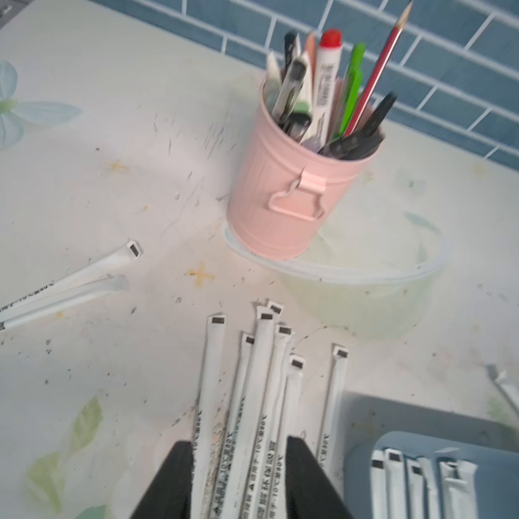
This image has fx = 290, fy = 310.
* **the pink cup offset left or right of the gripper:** 4 centimetres right
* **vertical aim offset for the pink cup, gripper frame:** 5 centimetres up
